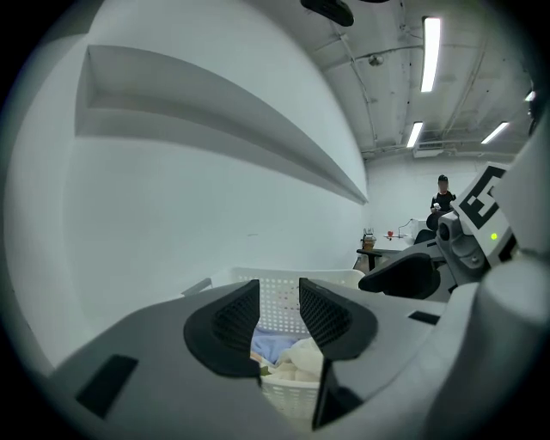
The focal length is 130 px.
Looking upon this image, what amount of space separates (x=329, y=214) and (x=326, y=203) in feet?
0.42

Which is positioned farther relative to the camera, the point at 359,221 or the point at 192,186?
the point at 359,221

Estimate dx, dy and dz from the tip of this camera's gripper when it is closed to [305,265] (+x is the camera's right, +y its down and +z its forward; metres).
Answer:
(0.174, 0.246, 0.692)

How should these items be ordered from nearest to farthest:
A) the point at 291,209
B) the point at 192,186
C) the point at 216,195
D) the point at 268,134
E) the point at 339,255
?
the point at 192,186
the point at 216,195
the point at 268,134
the point at 291,209
the point at 339,255

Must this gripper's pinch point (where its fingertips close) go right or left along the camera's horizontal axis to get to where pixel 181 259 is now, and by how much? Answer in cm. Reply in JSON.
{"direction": "left", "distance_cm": 27.2}

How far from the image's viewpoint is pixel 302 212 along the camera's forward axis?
2.544ft

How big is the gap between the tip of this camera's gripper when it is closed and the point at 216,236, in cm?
34.0

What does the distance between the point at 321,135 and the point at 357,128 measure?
109.08 inches

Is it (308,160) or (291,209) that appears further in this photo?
(308,160)

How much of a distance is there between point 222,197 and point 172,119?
0.29 m

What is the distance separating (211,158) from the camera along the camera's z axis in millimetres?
370

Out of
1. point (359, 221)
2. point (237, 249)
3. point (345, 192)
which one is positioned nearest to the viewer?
point (237, 249)

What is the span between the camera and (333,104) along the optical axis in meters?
1.09

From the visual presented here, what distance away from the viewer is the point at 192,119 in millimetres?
308

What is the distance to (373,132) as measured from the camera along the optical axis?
229.4cm

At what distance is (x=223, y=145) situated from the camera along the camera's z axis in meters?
0.40

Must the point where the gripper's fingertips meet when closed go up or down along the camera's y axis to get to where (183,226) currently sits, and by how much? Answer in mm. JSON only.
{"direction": "up", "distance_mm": 33}

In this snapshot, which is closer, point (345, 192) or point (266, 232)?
point (266, 232)

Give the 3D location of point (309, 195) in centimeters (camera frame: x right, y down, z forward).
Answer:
(21.8, -15.8, 85.1)

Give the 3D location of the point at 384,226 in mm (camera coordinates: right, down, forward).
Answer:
(3673, 259, 3709)

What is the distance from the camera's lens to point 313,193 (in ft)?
2.91

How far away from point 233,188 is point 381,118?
3.65 m

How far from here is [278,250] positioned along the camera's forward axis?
1.988 ft

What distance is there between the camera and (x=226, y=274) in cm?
31.9

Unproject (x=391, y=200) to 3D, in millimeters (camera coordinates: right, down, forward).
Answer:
(3858, -620, 3541)

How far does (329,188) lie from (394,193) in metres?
4.20

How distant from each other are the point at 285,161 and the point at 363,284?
2.129ft
